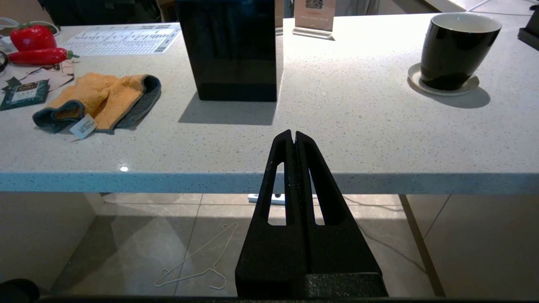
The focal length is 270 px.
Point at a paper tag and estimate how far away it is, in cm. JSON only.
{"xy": [85, 126], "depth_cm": 40.7}
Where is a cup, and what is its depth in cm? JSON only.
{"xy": [461, 35], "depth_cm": 39.0}
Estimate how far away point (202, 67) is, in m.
0.43
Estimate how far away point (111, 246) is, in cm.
130.5
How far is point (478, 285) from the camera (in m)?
0.85
